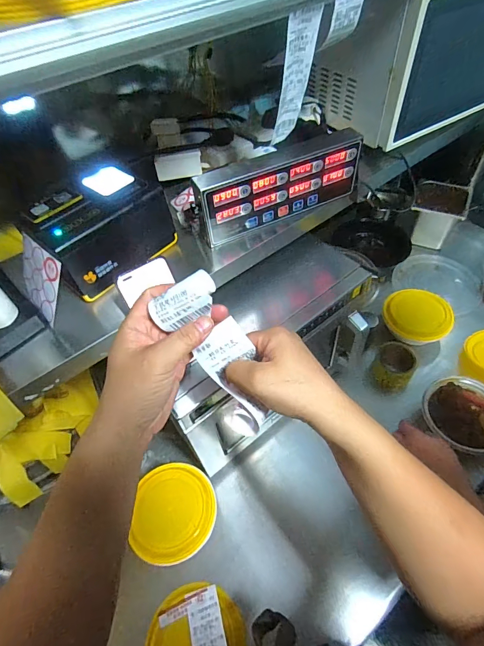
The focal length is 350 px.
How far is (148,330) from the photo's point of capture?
0.32 meters

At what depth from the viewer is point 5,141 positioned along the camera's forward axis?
0.85 meters

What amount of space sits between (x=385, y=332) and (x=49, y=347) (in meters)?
0.74

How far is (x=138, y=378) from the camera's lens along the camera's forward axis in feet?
0.92

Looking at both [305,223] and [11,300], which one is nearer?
[11,300]

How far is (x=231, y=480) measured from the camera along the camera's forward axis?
0.76 metres

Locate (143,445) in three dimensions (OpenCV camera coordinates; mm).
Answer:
(-84, 104, 306)

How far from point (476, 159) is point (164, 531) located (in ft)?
4.09

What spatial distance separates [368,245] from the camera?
1139 millimetres

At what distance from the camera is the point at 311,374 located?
0.32 m

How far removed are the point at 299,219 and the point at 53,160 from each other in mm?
701

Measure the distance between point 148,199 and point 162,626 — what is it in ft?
2.31

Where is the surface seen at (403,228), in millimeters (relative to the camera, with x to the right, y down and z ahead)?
(515, -300, 1112)

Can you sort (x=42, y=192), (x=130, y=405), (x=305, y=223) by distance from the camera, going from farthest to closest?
(x=42, y=192) > (x=305, y=223) > (x=130, y=405)

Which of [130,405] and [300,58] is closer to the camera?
[130,405]

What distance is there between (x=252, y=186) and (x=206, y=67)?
1.349 ft

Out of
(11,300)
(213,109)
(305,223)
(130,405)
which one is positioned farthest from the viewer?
(213,109)

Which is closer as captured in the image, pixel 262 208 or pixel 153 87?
pixel 262 208

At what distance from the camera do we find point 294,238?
2.166 feet

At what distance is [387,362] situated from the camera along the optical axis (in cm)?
88.0

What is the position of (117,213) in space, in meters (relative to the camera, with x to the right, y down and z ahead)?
(-0.179, -0.157, 0.506)

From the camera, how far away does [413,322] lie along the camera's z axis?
903mm

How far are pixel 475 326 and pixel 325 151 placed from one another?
724 millimetres
